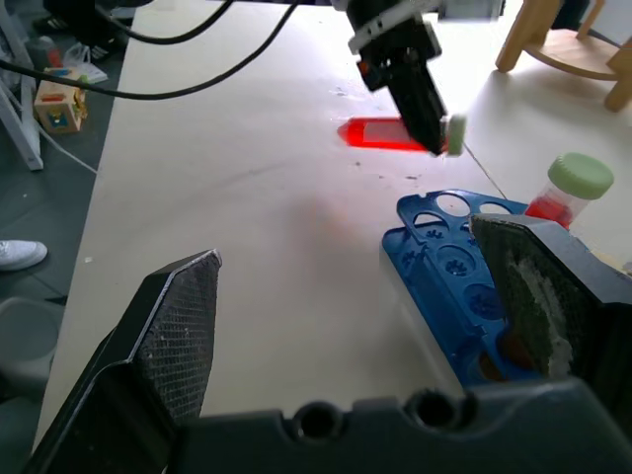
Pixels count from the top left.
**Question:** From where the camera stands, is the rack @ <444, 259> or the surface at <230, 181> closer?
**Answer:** rack @ <444, 259>

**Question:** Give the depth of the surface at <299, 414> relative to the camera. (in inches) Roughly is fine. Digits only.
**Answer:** 2

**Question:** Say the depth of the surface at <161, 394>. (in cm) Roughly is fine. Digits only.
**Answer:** 6

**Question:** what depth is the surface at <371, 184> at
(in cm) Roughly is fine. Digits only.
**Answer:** 38

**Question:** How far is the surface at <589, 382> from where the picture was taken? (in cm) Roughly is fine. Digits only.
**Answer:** 6

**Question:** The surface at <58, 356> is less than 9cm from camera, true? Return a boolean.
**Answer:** False

